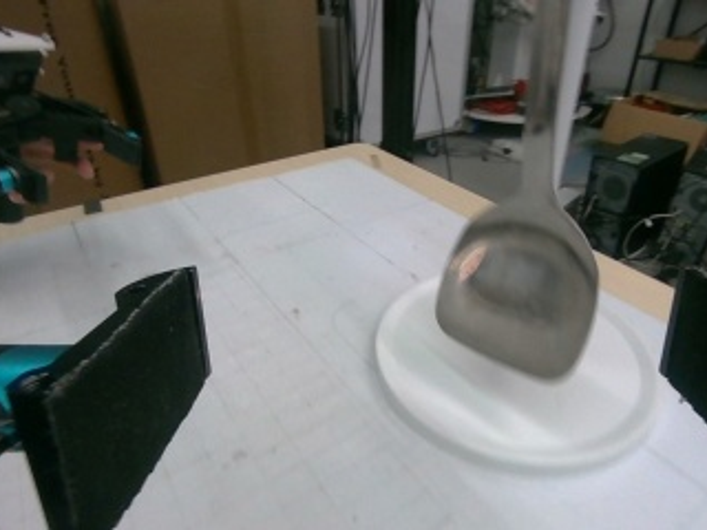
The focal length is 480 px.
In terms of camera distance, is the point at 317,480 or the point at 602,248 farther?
the point at 602,248

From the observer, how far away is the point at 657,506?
259 mm

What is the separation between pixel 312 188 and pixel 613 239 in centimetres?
135.4

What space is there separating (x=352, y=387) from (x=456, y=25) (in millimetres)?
2646

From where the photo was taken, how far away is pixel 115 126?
0.43m

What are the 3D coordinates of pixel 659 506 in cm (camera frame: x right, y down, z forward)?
(17.2, 13.7, 25.9)

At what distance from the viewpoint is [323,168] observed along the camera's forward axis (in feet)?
2.32

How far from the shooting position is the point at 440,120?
268.5cm

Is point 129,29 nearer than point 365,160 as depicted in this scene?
No

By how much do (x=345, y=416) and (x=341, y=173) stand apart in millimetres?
441

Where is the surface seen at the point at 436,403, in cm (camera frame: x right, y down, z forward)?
(5.5, 9.2, 31.6)

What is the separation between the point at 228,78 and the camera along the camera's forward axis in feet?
5.98

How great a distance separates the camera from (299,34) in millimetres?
1932

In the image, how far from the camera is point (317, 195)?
24.76 inches

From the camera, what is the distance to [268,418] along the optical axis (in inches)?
12.78

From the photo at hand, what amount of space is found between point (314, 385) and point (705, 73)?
344.1 cm

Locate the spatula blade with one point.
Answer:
(515, 292)

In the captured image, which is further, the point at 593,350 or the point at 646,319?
the point at 646,319
